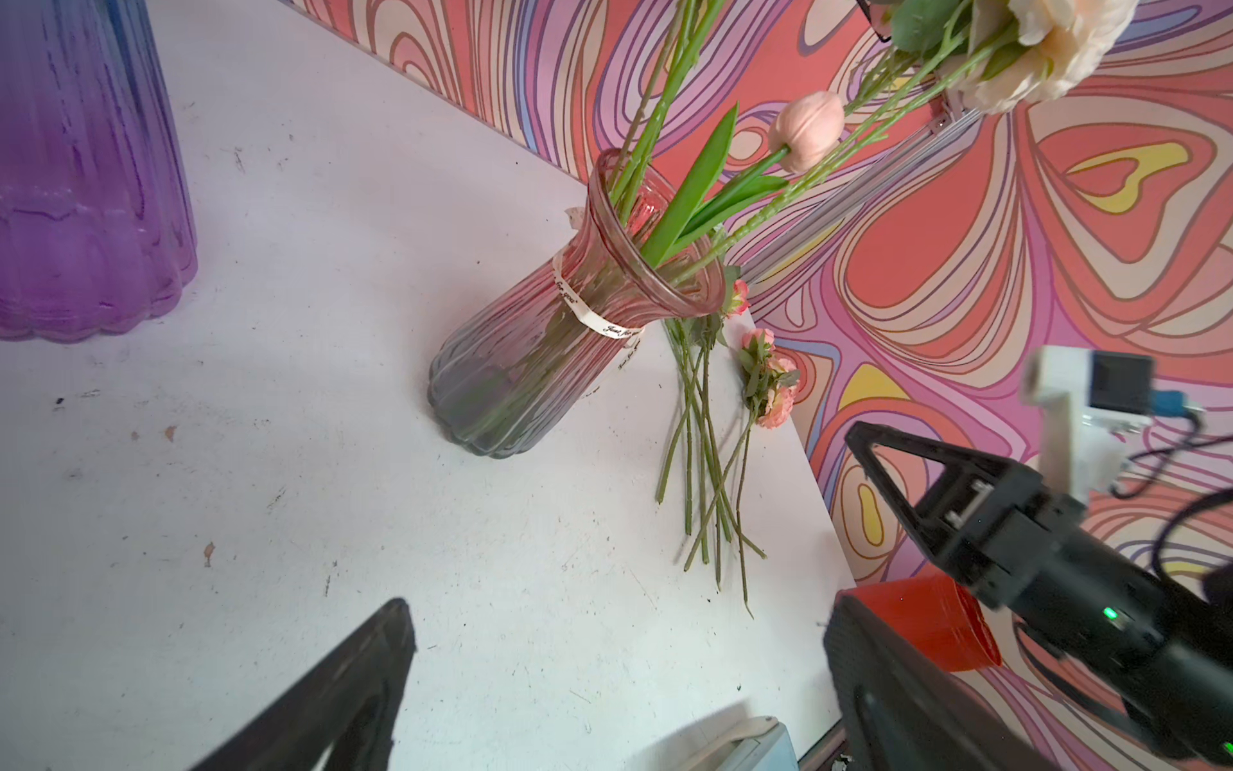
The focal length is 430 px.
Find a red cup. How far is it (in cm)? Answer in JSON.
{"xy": [926, 606], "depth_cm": 53.1}
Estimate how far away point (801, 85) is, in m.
0.651
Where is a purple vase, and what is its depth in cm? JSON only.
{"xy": [126, 223], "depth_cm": 18.8}
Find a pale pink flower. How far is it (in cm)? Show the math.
Position in the image: (806, 126)
Edges: (788, 104), (827, 153)
Apparent size = √((827 - 788)² + (153 - 104)²) = 63 px
Real size ≈ 3.2 cm
Depth = focal length × real size / apparent size = 430 × 3.2 / 63 = 21.8 cm
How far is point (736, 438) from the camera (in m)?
0.631
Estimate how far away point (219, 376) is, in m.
0.251
